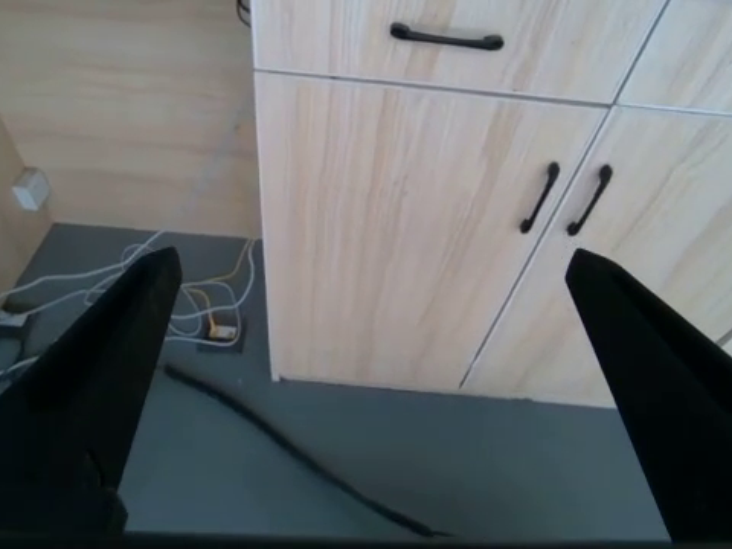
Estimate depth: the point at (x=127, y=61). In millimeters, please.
Looks like 1109 mm.
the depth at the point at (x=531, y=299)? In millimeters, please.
The point at (x=531, y=299) sits about 945 mm away.
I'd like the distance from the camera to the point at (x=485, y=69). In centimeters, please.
I'd estimate 61.8 cm.
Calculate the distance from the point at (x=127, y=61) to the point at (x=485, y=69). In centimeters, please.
Around 85.4 cm, point to point.
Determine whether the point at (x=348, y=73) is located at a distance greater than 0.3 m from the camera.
Yes
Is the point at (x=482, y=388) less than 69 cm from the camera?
No
